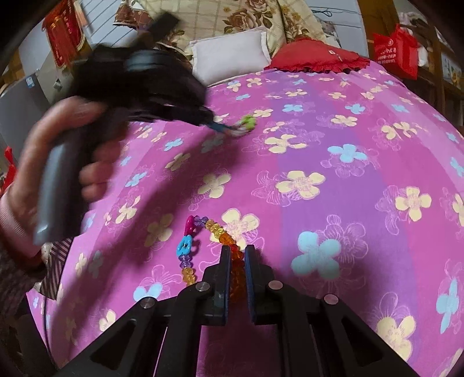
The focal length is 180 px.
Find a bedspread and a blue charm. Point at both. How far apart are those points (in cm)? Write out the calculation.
Bedspread: pixel (345, 184), depth ≈ 13.9 cm
Blue charm: pixel (184, 246), depth ≈ 14.5 cm
Difference in the image plane ≈ 15.3 cm
Depth difference = 14.5 - 13.9 = 0.6 cm
Distance = √(difference in the image plane² + depth difference²) = √(15.3² + 0.6²) = 15.3 cm
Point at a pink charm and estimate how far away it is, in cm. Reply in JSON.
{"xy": [189, 225], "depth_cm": 15.6}
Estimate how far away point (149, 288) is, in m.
0.134
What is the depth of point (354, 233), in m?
0.110
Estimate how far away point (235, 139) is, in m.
0.239
